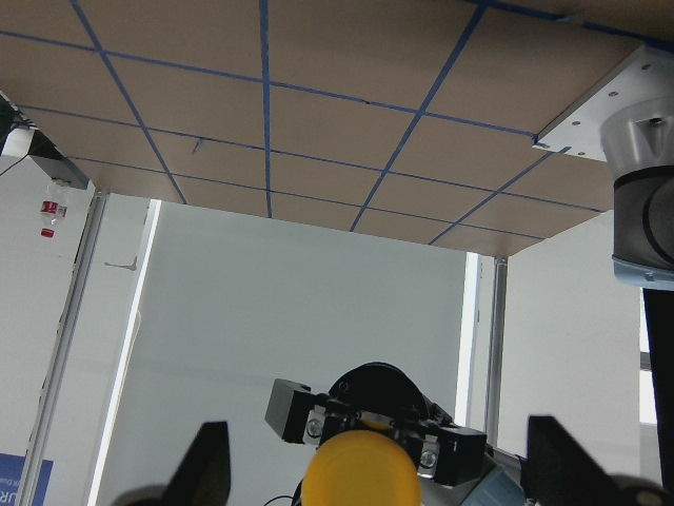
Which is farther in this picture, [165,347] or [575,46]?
[165,347]

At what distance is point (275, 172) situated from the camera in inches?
42.47

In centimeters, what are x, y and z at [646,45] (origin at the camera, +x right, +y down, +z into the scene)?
(34.8, -23.5, 55.1)

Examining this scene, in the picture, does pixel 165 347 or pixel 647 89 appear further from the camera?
pixel 165 347

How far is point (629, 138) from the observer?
65.4 centimetres

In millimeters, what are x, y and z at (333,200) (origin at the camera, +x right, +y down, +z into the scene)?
(-15, -130, 1216)

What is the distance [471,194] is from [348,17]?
22.38 inches

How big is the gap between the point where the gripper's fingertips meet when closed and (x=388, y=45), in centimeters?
56.0

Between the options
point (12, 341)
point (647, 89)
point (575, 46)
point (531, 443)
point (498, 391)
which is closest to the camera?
point (531, 443)

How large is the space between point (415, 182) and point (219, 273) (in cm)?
162.1

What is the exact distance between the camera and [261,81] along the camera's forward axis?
73.7cm

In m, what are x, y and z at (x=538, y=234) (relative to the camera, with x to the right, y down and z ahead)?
(0.510, -0.047, 1.252)

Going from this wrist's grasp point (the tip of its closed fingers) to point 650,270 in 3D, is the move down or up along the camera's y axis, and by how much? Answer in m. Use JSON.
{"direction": "up", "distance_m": 0.036}

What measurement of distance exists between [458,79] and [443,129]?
0.140 metres

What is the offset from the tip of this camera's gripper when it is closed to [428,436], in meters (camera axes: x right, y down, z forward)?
(0.036, 0.042, 0.105)

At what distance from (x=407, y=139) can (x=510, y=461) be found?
53.0cm

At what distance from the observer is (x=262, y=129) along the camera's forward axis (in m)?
0.887

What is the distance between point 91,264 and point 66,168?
0.850 feet

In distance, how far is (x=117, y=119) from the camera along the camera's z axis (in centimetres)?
92.7

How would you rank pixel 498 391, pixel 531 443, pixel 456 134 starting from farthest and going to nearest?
pixel 498 391
pixel 456 134
pixel 531 443

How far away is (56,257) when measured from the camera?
7.850 feet

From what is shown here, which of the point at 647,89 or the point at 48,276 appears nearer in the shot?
the point at 647,89

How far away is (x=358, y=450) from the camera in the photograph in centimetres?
20.7

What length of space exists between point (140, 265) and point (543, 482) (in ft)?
8.174

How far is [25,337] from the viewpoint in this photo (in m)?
2.320

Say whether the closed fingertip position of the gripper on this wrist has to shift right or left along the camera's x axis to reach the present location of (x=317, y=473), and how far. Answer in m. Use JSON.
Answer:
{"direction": "left", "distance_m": 0.021}

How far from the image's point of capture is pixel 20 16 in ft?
2.143
